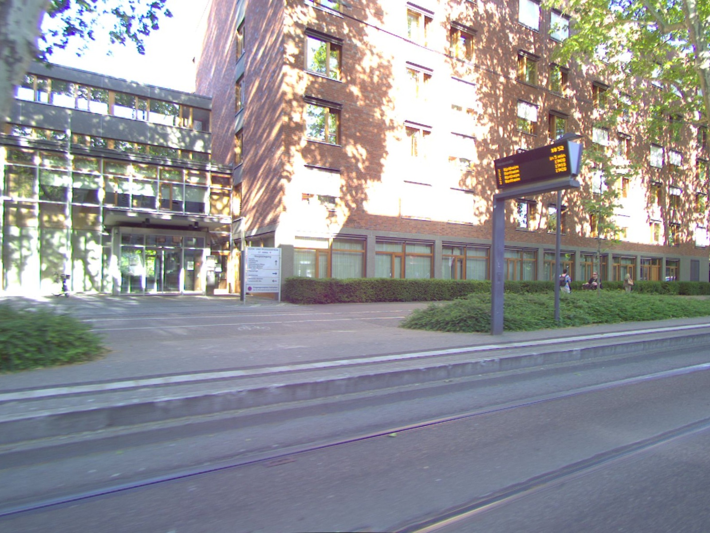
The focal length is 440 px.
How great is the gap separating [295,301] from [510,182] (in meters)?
11.0

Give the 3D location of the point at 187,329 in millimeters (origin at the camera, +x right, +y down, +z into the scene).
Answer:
(-4049, 1456, 10440)

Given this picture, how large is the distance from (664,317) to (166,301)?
54.7 feet

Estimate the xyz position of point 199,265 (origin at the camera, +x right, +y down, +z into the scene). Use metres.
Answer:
(-8.43, -0.06, 23.47)

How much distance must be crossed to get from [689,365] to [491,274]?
3634 millimetres

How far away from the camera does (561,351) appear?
7254mm

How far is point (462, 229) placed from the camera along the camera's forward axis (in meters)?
25.5

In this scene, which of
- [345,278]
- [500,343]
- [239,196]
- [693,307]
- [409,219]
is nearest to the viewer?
[500,343]

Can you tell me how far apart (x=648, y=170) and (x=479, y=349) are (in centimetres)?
3862

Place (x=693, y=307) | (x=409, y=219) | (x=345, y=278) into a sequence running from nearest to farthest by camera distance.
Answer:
1. (x=693, y=307)
2. (x=345, y=278)
3. (x=409, y=219)

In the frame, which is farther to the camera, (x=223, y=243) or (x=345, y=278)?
(x=223, y=243)

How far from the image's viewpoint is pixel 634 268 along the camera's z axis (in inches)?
1402

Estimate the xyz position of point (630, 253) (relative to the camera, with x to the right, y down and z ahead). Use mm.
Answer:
(22226, -964, 35706)

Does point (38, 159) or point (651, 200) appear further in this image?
point (651, 200)

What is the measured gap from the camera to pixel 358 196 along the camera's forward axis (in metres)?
21.6

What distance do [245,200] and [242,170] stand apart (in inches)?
68.2

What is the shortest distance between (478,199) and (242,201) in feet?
45.2

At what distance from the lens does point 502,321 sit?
10115 mm

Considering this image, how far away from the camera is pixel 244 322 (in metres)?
11.8

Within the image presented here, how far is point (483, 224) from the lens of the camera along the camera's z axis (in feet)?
86.5

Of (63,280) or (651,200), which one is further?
(651,200)

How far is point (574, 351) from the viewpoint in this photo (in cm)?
743

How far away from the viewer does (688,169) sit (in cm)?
4080
